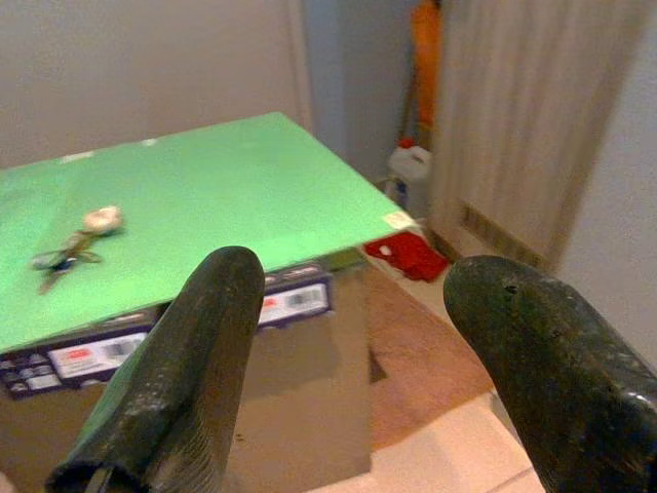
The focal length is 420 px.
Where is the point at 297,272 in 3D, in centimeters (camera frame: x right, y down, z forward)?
(-2.7, 3.0, 39.6)

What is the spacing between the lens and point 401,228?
43.1 centimetres

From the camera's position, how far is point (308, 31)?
3.315 ft

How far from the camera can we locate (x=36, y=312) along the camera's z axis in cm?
33.2

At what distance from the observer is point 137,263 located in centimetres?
37.9

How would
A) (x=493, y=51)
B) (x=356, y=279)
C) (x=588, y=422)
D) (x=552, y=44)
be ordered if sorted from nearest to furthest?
1. (x=588, y=422)
2. (x=356, y=279)
3. (x=552, y=44)
4. (x=493, y=51)

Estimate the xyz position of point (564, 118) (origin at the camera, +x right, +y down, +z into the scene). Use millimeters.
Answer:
(390, -199, 676)

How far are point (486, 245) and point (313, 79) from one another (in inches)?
23.62

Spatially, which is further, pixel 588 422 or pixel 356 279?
pixel 356 279

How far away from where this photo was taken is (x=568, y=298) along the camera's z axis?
0.071 metres

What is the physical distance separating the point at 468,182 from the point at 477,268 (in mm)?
889

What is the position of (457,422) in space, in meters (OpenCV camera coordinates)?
(0.258, 0.355, 0.810)

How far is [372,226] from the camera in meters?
0.431

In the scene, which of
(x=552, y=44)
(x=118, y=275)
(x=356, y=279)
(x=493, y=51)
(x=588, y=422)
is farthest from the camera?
(x=493, y=51)

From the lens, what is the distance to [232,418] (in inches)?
3.09

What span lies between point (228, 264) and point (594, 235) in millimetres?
562

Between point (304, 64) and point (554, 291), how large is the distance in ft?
3.554

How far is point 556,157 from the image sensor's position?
709 mm

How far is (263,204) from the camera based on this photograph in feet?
1.550

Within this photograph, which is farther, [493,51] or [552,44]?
[493,51]

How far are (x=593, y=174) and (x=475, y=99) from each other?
1.318 ft

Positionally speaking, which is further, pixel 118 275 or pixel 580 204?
pixel 580 204

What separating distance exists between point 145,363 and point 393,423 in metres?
0.844
